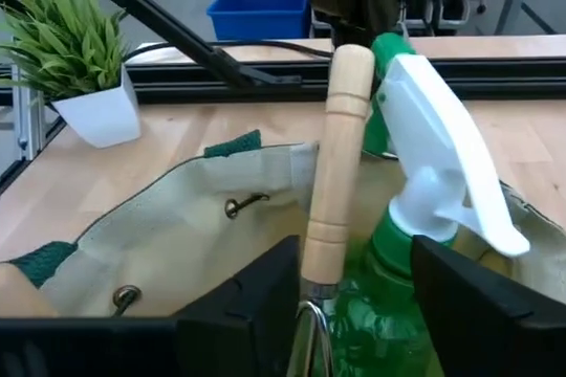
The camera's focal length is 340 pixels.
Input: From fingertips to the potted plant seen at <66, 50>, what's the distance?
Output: 33.6 cm.
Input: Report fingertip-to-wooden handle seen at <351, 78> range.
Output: 6.8 cm.
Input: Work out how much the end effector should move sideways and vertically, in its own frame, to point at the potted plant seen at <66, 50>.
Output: 23.8 cm left; 6.8 cm up.
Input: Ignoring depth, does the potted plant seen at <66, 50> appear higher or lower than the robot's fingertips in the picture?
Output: Higher.
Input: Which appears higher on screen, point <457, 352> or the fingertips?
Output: The fingertips.
